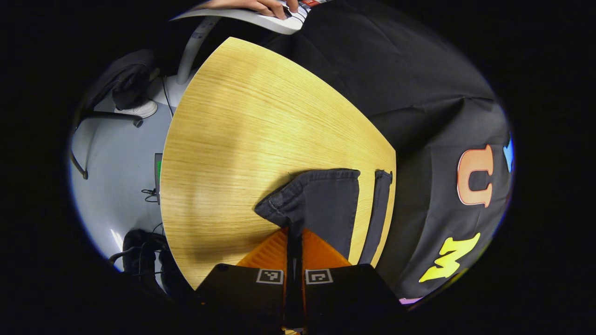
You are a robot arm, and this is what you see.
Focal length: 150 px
Which is nearest the camera out of the jeans @ (321, 202) and the table @ (242, 121)?
=> The table.
The spot at (223, 117) and the spot at (179, 223): which is further from the camera?
=> The spot at (223, 117).
Tell me how far into the scene the spot at (330, 202) sits, measured from the camera. Measure in inches. Round it.
=> 7 inches.
Would the spot at (326, 84) be farther from the viewpoint than the spot at (220, 233)?
=> Yes.
Tell me if the spot at (251, 198) is nearer to the camera than 9.8 inches.
=> Yes.
If you measured straight from the table @ (242, 121) to the jeans @ (321, 202) with a ruler, what would you get, in inches? Round it.
=> 5 inches.
